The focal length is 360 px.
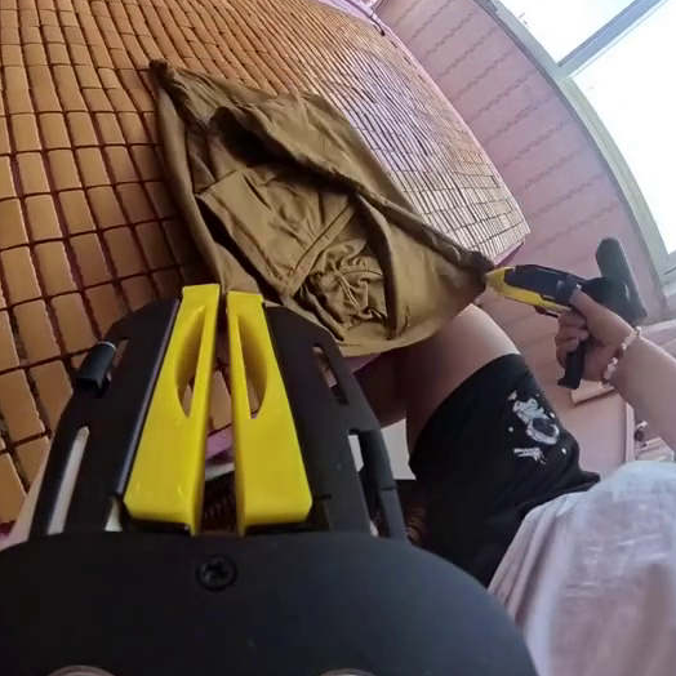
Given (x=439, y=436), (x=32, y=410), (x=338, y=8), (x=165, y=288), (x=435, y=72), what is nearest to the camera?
(x=32, y=410)

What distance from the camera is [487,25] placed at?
1.258m

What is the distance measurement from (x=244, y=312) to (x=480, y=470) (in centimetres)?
35.9

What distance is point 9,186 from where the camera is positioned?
16.0cm

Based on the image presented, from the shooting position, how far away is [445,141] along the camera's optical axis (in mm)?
817

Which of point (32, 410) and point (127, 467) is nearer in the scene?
point (127, 467)

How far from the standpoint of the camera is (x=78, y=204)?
195 millimetres

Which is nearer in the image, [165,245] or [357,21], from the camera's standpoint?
[165,245]

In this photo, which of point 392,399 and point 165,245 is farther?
point 392,399

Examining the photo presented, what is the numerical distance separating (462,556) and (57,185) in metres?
0.463

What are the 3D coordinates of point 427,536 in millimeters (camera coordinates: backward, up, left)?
(-365, -209, -105)

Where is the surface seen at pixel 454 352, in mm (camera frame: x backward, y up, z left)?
(-500, -22, -161)

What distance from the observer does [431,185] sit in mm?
632

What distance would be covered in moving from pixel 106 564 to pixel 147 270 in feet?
0.723

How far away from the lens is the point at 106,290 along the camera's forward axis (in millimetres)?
199

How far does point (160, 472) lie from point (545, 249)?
6.137 ft

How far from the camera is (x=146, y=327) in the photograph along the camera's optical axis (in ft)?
0.293

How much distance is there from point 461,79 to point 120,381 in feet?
6.375

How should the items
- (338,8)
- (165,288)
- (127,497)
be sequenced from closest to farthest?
(127,497), (165,288), (338,8)

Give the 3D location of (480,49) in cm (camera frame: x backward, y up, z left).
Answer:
(-133.3, 126.5, -77.0)

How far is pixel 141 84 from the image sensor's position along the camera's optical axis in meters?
0.261

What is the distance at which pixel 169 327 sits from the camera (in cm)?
9.2

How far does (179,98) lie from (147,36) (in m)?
0.136
